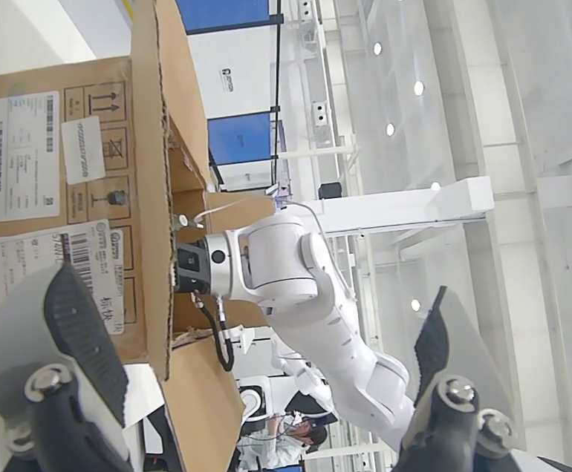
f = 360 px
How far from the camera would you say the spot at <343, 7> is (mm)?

6678 millimetres.

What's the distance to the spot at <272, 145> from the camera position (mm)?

4565 millimetres.

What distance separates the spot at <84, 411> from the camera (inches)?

2.8 inches.

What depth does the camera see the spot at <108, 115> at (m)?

0.266 metres.

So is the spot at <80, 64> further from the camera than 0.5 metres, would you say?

Nope.

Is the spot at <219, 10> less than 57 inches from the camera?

Nope.

